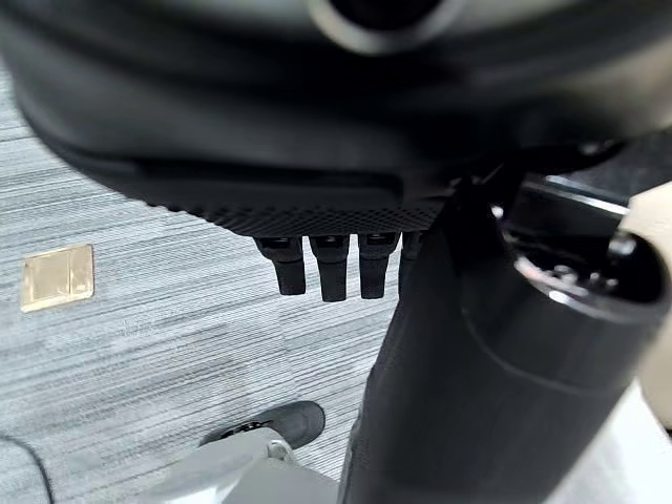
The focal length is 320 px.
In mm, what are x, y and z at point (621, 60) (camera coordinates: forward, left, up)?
(42, -36, 27)

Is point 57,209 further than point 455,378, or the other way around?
point 57,209

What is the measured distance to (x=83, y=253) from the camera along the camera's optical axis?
564 millimetres

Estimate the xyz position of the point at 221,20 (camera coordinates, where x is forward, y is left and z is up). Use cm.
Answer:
(3.9, 1.6, 3.0)

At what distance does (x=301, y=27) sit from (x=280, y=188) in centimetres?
2.9

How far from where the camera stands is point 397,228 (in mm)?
90

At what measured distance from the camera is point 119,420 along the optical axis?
0.503 m

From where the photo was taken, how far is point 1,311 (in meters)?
0.519

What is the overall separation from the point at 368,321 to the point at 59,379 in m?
0.513

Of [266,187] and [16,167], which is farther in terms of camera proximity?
[16,167]

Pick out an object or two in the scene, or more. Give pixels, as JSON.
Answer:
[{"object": "small brass floor plate", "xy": [57, 275]}]

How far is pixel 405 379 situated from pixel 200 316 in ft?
1.853

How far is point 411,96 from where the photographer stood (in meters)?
0.047

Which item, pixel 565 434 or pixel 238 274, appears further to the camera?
pixel 238 274

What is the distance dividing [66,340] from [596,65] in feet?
2.332

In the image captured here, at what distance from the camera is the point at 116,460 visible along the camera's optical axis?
0.489 meters

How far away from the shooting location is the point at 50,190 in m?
0.586

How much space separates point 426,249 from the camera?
0.225ft
